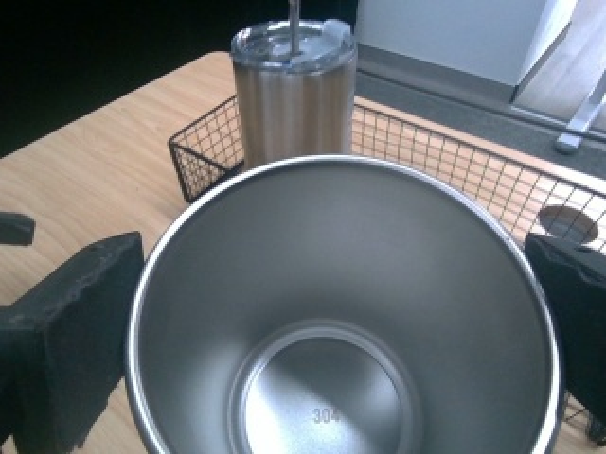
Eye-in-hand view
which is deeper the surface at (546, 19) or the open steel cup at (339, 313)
surface at (546, 19)
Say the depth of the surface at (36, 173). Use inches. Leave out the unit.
18.0
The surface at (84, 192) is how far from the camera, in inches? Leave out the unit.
17.0
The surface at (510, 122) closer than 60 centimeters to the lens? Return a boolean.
false
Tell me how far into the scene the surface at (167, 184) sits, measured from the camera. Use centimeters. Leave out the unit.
43.7
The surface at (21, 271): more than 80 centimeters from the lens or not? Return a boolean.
false
